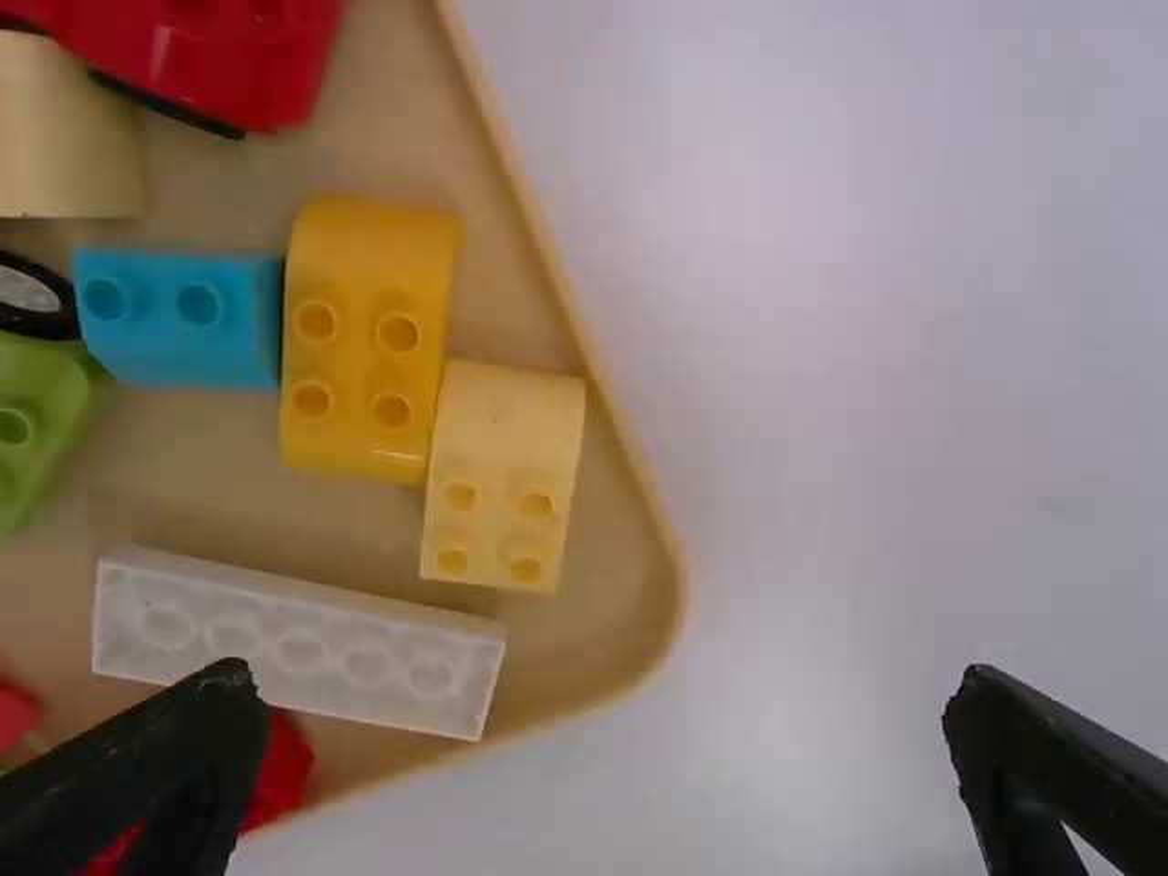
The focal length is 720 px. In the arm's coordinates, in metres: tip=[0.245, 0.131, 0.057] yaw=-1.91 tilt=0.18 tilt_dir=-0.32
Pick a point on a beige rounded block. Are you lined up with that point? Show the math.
Beige rounded block: at (72, 128)
Going straight down, the gripper lands at: (603, 488)
Error right in the image: about -0.100 m
Error up in the image: about 0.081 m
Image right, in the arm's axes = (cos(yaw), sin(yaw)) = (cos(-1.91), sin(-1.91)) = (-0.333, -0.943)
Image up, in the arm's axes = (-sin(yaw), cos(yaw)) = (0.943, -0.333)
Move = error right * image right + error up * image up = -0.100 * (-0.333, -0.943) + 0.081 * (0.943, -0.333) = (0.110, 0.067) m
Goal = tip + move = (0.245, 0.131) + (0.110, 0.067) = (0.355, 0.198) m
Distance to move = sqrt(0.110^2 + 0.067^2) = 0.129 m
Lined up (within 0.02 m)? 0.129 >= 0.02, so no
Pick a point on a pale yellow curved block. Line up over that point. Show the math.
Pale yellow curved block: at (506, 482)
Going straight down, the gripper lands at: (603, 488)
Error right in the image: about -0.020 m
Error up in the image: about 0.010 m
Image right, in the arm's axes = (cos(yaw), sin(yaw)) = (cos(-1.91), sin(-1.91)) = (-0.333, -0.943)
Image up, in the arm's axes = (-sin(yaw), cos(yaw)) = (0.943, -0.333)
Move = error right * image right + error up * image up = -0.020 * (-0.333, -0.943) + 0.010 * (0.943, -0.333) = (0.016, 0.016) m
Goal = tip + move = (0.245, 0.131) + (0.016, 0.016) = (0.261, 0.147) m
Distance to move = sqrt(0.016^2 + 0.016^2) = 0.023 m
Lined up before moving (within 0.02 m)? 0.023 >= 0.02, so no
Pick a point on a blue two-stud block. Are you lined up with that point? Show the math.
Blue two-stud block: at (176, 316)
Going straight down, the gripper lands at: (603, 488)
Error right in the image: about -0.078 m
Error up in the image: about 0.047 m
Image right, in the arm's axes = (cos(yaw), sin(yaw)) = (cos(-1.91), sin(-1.91)) = (-0.333, -0.943)
Image up, in the arm's axes = (-sin(yaw), cos(yaw)) = (0.943, -0.333)
Move = error right * image right + error up * image up = -0.078 * (-0.333, -0.943) + 0.047 * (0.943, -0.333) = (0.070, 0.058) m
Goal = tip + move = (0.245, 0.131) + (0.070, 0.058) = (0.315, 0.189) m
Distance to move = sqrt(0.070^2 + 0.058^2) = 0.091 m
Lined up (within 0.02 m)? 0.091 >= 0.02, so no
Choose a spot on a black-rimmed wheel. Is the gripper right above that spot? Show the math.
Black-rimmed wheel: at (33, 302)
Going straight down, the gripper lands at: (603, 488)
Error right in the image: about -0.117 m
Error up in the image: about 0.049 m
Image right, in the arm's axes = (cos(yaw), sin(yaw)) = (cos(-1.91), sin(-1.91)) = (-0.333, -0.943)
Image up, in the arm's axes = (-sin(yaw), cos(yaw)) = (0.943, -0.333)
Move = error right * image right + error up * image up = -0.117 * (-0.333, -0.943) + 0.049 * (0.943, -0.333) = (0.085, 0.094) m
Goal = tip + move = (0.245, 0.131) + (0.085, 0.094) = (0.330, 0.225) m
Distance to move = sqrt(0.085^2 + 0.094^2) = 0.127 m
Lined up (within 0.02 m)? 0.127 >= 0.02, so no
